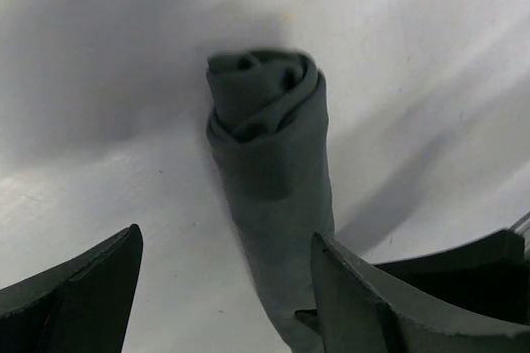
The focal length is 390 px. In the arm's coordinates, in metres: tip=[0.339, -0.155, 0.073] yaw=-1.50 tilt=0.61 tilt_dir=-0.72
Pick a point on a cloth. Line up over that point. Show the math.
Cloth: at (268, 119)
Where the gripper would land: (174, 174)
Error right in the image ~ 0.032 m
Error up in the image ~ 0.036 m
Image right, in the arm's axes = (cos(yaw), sin(yaw)) = (cos(-1.50), sin(-1.50)) = (0.071, -0.997)
Image up, in the arm's axes = (-sin(yaw), cos(yaw)) = (0.997, 0.071)
Move = error right * image right + error up * image up = 0.032 * (0.071, -0.997) + 0.036 * (0.997, 0.071) = (0.038, -0.029) m
Target = tip + move = (0.339, -0.155) + (0.038, -0.029) = (0.377, -0.184) m
Length of the move = sqrt(0.038**2 + (-0.029)**2) = 0.048 m
Lined up already (within 0.02 m)? 0.048 >= 0.02, so no
